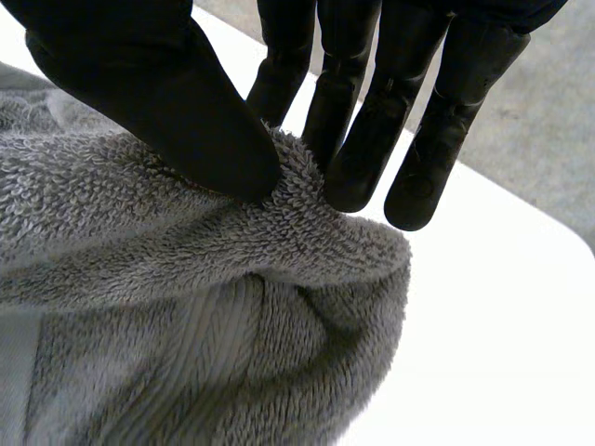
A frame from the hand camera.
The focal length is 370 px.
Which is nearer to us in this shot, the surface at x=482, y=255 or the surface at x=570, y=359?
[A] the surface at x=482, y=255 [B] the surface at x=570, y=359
B
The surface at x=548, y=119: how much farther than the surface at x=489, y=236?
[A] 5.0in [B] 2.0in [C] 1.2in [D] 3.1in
A
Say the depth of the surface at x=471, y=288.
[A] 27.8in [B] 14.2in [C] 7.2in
B
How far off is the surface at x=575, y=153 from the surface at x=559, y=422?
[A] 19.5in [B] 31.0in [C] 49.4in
A
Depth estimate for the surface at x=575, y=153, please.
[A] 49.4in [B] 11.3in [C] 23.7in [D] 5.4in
C
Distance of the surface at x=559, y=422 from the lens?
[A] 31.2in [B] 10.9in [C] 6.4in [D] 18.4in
B
